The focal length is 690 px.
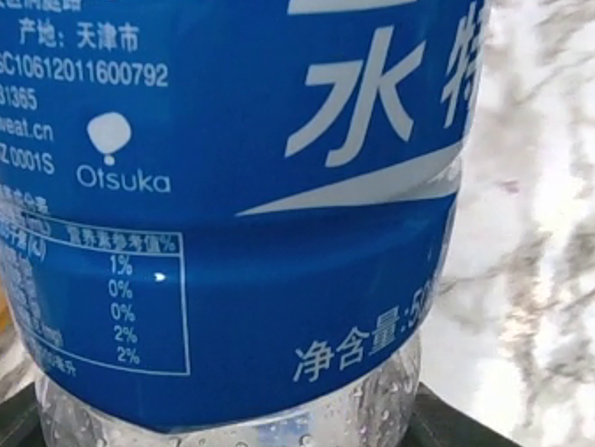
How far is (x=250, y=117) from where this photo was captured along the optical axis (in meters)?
0.05

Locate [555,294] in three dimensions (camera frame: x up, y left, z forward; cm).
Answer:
(-3.7, -13.3, 35.9)

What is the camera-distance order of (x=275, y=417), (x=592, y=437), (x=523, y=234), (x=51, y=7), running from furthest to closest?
(x=523, y=234) > (x=592, y=437) > (x=275, y=417) > (x=51, y=7)

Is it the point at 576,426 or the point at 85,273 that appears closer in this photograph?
the point at 85,273

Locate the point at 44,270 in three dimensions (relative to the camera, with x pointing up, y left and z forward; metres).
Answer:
(-0.004, 0.023, 0.062)

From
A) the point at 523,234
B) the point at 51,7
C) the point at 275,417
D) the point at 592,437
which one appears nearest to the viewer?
the point at 51,7

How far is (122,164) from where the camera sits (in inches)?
2.15

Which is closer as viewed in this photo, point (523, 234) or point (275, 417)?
point (275, 417)

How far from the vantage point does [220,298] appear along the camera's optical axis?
0.198 ft

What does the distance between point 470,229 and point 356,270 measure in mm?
319

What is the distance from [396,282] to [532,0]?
1.315 feet

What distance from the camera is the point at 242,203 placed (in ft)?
0.18

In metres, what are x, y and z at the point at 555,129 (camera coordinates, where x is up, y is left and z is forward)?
(0.052, -0.142, 0.393)

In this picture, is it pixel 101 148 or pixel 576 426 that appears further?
pixel 576 426

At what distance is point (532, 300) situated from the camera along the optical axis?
1.175 feet

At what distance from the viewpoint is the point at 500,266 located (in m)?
0.36

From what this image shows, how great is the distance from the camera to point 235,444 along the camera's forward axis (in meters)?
0.07

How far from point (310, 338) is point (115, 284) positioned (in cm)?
1.9

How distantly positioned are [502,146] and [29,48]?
36.2cm

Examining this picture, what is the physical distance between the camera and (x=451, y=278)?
361 mm

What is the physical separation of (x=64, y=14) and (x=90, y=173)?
1.2cm

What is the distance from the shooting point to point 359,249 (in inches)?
2.47

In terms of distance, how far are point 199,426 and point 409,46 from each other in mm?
42
